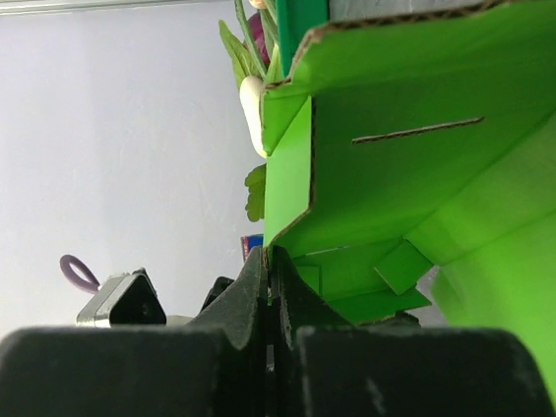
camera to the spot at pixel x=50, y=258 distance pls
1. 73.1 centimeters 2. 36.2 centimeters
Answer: 1
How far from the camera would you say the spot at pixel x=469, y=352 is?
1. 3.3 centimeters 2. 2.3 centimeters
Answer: 1
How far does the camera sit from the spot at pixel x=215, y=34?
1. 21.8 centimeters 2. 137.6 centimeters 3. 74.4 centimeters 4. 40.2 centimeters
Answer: 3
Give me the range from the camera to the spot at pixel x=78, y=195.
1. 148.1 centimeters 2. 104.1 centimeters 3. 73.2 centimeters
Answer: 3
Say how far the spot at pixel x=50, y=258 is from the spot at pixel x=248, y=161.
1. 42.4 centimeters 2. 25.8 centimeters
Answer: 1
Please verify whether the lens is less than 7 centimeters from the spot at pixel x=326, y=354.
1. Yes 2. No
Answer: 1
